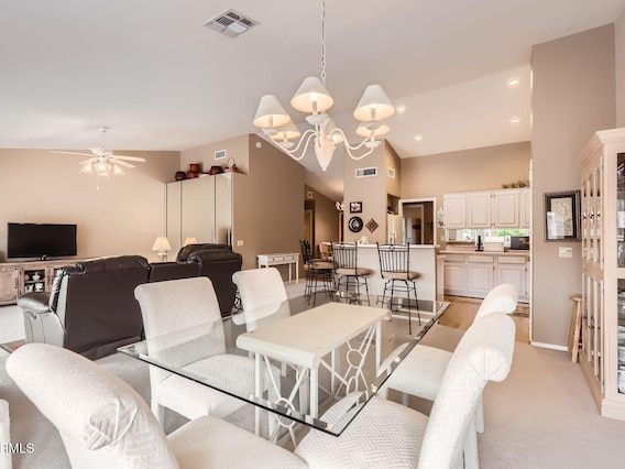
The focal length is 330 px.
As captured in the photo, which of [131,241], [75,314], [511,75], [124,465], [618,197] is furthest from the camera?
[131,241]

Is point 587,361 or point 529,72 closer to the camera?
point 587,361

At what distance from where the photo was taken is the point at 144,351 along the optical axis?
1732 mm

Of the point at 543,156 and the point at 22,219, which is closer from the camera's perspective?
the point at 543,156

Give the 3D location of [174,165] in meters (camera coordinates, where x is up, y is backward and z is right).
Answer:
(1.66, -7.91, -3.34)

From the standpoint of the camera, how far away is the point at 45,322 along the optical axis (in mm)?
3033

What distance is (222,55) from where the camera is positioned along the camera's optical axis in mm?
3436

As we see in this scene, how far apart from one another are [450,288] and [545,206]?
3212 millimetres

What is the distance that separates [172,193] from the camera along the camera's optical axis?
7580mm

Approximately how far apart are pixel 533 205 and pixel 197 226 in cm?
610

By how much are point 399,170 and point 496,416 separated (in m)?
6.23

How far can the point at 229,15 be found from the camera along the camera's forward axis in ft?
9.16

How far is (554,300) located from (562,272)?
320mm

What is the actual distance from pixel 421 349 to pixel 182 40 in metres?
3.35

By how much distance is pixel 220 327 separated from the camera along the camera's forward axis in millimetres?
2191

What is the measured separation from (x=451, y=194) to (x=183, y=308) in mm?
6469

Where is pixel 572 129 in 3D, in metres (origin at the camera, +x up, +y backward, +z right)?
(1.13, -3.59, 2.81)

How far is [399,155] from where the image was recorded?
769 centimetres

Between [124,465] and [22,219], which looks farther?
[22,219]

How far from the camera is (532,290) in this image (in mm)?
3806

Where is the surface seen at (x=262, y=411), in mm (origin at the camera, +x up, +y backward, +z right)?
(-1188, -2210, -339)

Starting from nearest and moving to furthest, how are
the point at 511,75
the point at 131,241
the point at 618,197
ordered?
the point at 618,197, the point at 511,75, the point at 131,241

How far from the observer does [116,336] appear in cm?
326
